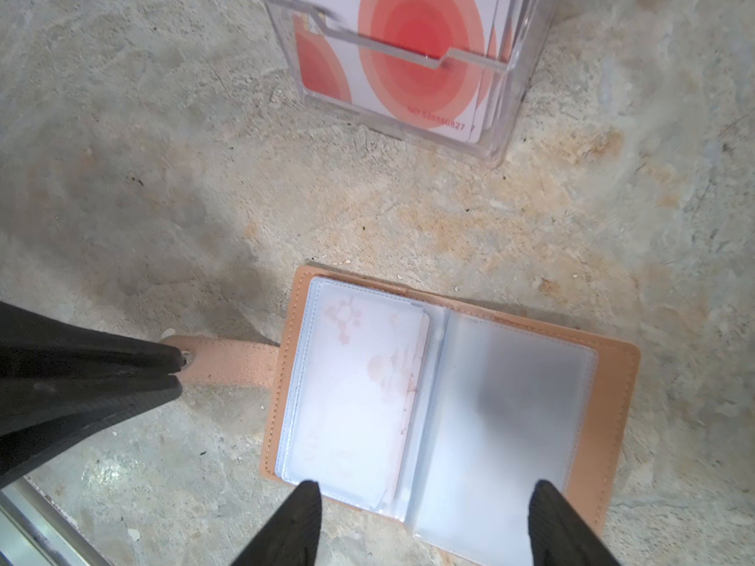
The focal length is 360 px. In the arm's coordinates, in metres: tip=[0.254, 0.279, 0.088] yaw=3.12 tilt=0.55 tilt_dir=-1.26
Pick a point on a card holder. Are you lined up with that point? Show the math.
Card holder: pixel (441, 402)
Where the gripper would land: (452, 421)
Error right in the picture ≈ -0.006 m
Error up in the picture ≈ 0.008 m
Picture right, in the arm's axes = (cos(yaw), sin(yaw)) = (cos(3.12), sin(3.12)) = (-1.000, 0.022)
Picture up, in the arm's axes = (-sin(yaw), cos(yaw)) = (-0.022, -1.000)
Move = error right × picture right + error up × picture up = -0.006 × (-1.000, 0.022) + 0.008 × (-0.022, -1.000) = (0.006, -0.008) m
New position = tip + move = (0.254, 0.279) + (0.006, -0.008) = (0.260, 0.271) m
Length of the move = √(0.006² + (-0.008)²) = 0.010 m
Lined up (within 0.02 m)? 0.010 < 0.02, so yes
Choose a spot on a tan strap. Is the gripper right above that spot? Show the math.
Tan strap: pixel (222, 362)
Where the gripper would land: (452, 421)
Error right in the picture ≈ -0.124 m
Error up in the picture ≈ 0.020 m
Picture right, in the arm's axes = (cos(yaw), sin(yaw)) = (cos(3.12), sin(3.12)) = (-1.000, 0.022)
Picture up, in the arm's axes = (-sin(yaw), cos(yaw)) = (-0.022, -1.000)
Move = error right × picture right + error up × picture up = -0.124 × (-1.000, 0.022) + 0.020 × (-0.022, -1.000) = (0.124, -0.023) m
New position = tip + move = (0.254, 0.279) + (0.124, -0.023) = (0.378, 0.256) m
Length of the move = √(0.124² + (-0.023)²) = 0.126 m
Lined up (within 0.02 m)? 0.126 ≥ 0.02, so no
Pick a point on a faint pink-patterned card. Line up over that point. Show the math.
Faint pink-patterned card: pixel (357, 380)
Where the gripper would land: (452, 421)
Error right in the picture ≈ -0.047 m
Error up in the picture ≈ 0.015 m
Picture right, in the arm's axes = (cos(yaw), sin(yaw)) = (cos(3.12), sin(3.12)) = (-1.000, 0.022)
Picture up, in the arm's axes = (-sin(yaw), cos(yaw)) = (-0.022, -1.000)
Move = error right × picture right + error up × picture up = -0.047 × (-1.000, 0.022) + 0.015 × (-0.022, -1.000) = (0.047, -0.016) m
New position = tip + move = (0.254, 0.279) + (0.047, -0.016) = (0.301, 0.263) m
Length of the move = √(0.047² + (-0.016)²) = 0.050 m
Lined up before the move (within 0.02 m)? 0.050 ≥ 0.02, so no
